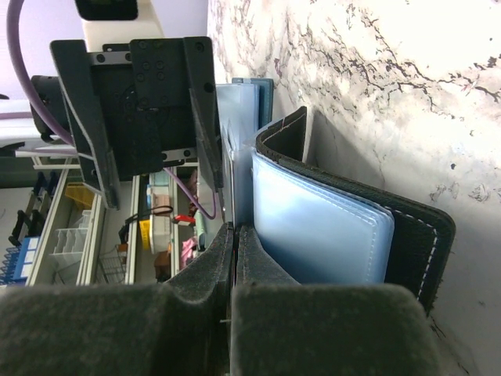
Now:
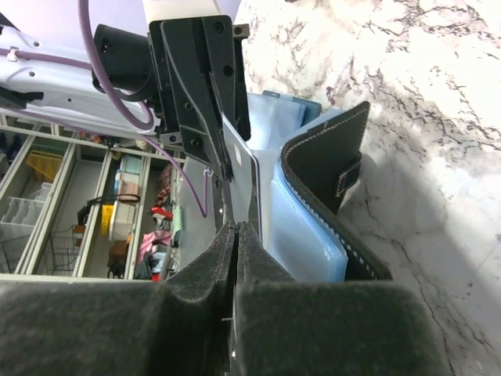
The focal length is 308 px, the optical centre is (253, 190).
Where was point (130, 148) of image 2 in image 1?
hidden
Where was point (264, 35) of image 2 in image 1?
[227, 21]
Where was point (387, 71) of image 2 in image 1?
[314, 25]
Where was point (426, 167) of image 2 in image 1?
[359, 126]
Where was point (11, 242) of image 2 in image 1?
[66, 270]
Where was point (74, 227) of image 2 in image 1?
[118, 246]
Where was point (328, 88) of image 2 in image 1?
[275, 61]
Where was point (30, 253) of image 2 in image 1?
[83, 277]
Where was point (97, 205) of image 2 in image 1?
[134, 222]
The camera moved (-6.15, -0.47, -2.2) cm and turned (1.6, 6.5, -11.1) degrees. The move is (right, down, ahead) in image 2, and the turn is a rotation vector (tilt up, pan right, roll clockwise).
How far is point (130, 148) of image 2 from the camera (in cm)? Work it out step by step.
In image 1: hidden, so can't triangulate
Estimated depth ≈ 274.1 cm
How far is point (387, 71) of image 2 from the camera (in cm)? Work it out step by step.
In image 1: (314, 25)
Lens distortion: small
Without the rotation = (314, 25) rotated by (-1.6, -6.5, 11.1) degrees = (307, 50)
Parallax in x = 307 - 387 = -80 px
Pixels from centre = 307 - 253 = 54 px
Depth = (focal length × move right - pixels from centre × move ahead) / parallax = (308 × (-6.15) - 54 × (-2.2)) / (-80) = (-1894.2 - (-118.8)) / (-80) = -1775.4 / (-80) = 22.2 cm
